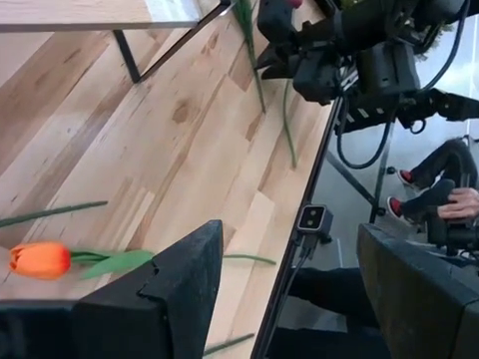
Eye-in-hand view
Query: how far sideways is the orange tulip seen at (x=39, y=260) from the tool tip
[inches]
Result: 8.0 in to the left
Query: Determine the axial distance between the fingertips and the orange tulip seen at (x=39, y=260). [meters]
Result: 0.138 m
